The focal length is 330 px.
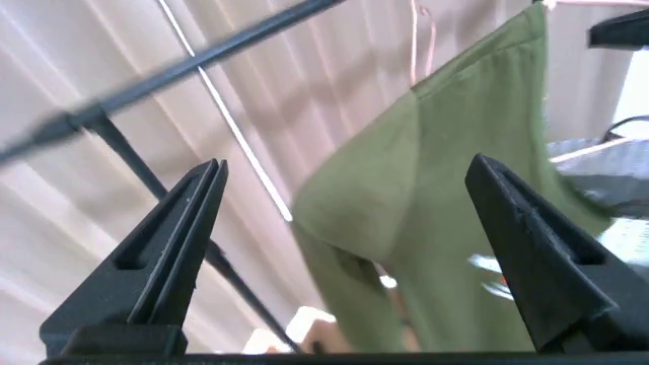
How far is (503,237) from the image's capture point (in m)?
0.154

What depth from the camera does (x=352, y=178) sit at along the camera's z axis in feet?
1.168

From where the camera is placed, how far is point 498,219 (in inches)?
6.44

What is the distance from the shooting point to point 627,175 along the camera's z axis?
0.959 m

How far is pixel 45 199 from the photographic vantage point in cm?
66.8

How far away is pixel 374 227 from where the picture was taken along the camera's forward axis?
0.372 metres

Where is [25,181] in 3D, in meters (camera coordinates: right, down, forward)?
(-0.579, -0.003, 0.639)

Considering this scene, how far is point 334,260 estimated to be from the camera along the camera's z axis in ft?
1.289

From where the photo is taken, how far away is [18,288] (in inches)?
29.18

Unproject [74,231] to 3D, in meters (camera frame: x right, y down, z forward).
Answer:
(-0.550, 0.108, 0.726)

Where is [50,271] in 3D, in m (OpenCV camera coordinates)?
(-0.622, 0.202, 0.748)

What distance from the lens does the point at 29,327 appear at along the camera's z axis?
0.801m
